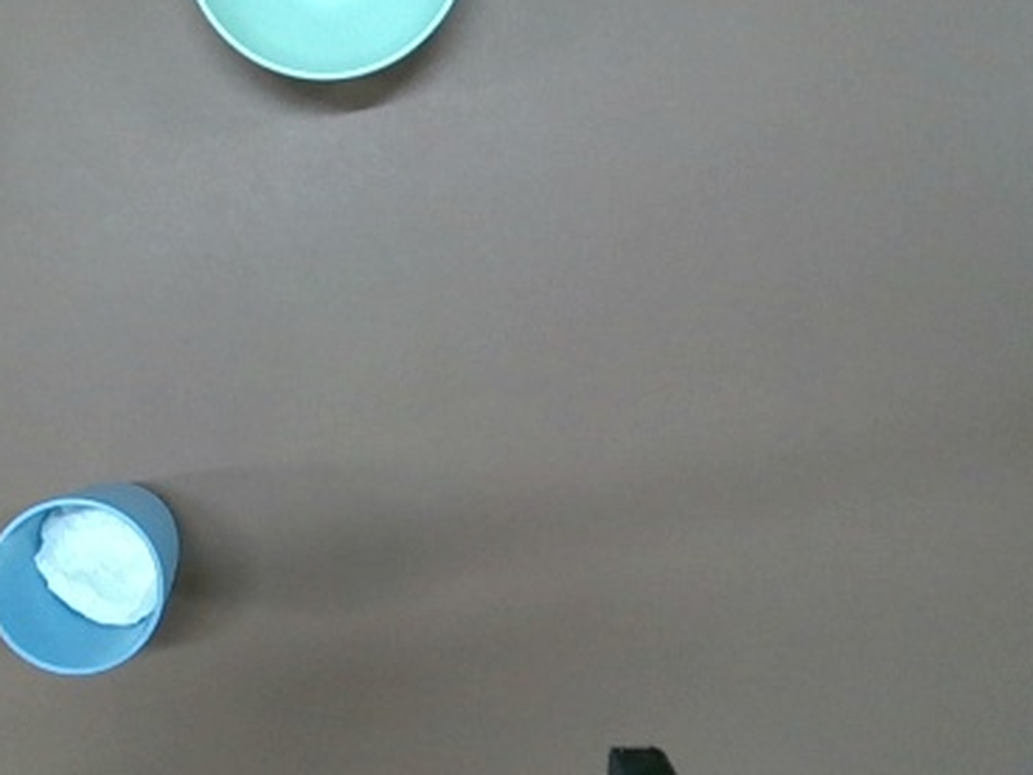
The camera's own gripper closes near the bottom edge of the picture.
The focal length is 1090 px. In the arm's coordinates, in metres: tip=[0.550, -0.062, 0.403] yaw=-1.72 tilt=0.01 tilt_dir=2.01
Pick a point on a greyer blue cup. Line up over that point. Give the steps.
Greyer blue cup: at (65, 644)
Where the gripper would land: (348, 405)
Error right in the image ~ -0.132 m
Error up in the image ~ -0.099 m
Image right, in the arm's axes = (cos(yaw), sin(yaw)) = (cos(-1.72), sin(-1.72)) = (-0.149, -0.989)
Image up, in the arm's axes = (-sin(yaw), cos(yaw)) = (0.989, -0.149)
Move = error right * image right + error up * image up = -0.132 * (-0.149, -0.989) + (-0.099) * (0.989, -0.149) = (-0.078, 0.145) m
Goal = tip + move = (0.550, -0.062) + (-0.078, 0.145) = (0.472, 0.083) m
Length of the move = sqrt((-0.078)**2 + 0.145**2) = 0.165 m
Lined up to begin with (within 0.02 m)? 0.165 >= 0.02, so no
